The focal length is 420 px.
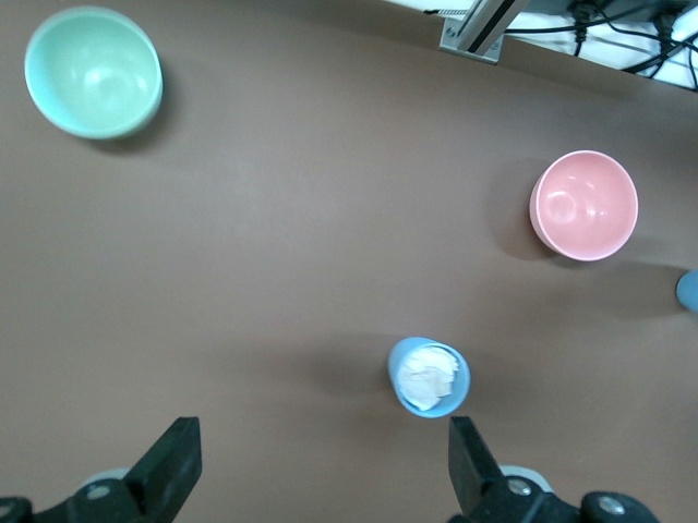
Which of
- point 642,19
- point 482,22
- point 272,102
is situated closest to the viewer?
point 482,22

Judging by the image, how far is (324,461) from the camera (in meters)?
0.536

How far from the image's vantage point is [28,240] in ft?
1.633

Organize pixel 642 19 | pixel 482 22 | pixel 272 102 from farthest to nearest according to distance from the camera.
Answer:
pixel 642 19, pixel 272 102, pixel 482 22

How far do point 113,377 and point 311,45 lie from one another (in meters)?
0.478

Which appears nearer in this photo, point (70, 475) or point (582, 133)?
point (70, 475)

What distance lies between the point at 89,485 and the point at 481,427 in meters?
0.535

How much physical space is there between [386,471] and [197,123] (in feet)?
1.640

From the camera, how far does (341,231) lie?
536 mm

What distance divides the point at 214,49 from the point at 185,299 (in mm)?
310

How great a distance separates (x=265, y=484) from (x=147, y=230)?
34.8 cm

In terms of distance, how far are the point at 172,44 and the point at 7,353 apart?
1.380ft

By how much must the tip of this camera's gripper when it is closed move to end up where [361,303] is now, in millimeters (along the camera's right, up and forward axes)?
(22, 15, 376)

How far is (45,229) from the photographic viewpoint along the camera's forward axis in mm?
500

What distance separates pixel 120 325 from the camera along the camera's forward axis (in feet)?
1.671

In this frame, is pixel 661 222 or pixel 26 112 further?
pixel 661 222

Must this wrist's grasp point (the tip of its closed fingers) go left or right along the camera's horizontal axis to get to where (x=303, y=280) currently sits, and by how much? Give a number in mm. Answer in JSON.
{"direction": "left", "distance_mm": 51}

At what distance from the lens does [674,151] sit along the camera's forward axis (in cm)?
58.2

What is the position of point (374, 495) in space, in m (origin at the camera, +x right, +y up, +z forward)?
(0.029, -0.296, 0.544)

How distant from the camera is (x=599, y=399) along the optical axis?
57.4 cm

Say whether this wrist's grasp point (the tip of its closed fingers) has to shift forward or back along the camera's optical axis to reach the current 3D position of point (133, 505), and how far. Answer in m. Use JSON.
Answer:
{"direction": "back", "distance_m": 0.066}

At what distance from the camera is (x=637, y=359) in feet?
1.902

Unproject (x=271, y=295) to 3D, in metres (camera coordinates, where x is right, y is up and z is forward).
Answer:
(-0.102, -0.037, 0.528)

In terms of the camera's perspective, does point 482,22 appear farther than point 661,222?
No

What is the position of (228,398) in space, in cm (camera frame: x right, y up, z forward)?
(-15.4, -16.4, 52.3)

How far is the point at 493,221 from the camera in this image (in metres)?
0.557

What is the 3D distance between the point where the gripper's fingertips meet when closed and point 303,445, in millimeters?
408
